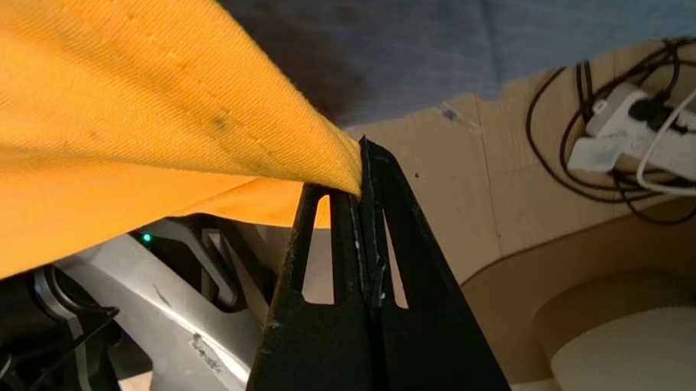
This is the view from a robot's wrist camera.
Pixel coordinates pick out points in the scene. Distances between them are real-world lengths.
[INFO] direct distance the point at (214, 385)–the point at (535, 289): 66 centimetres
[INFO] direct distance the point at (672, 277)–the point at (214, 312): 92 centimetres
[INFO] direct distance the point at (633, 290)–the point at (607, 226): 14 centimetres
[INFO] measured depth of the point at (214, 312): 66 centimetres
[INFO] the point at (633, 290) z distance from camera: 100 centimetres
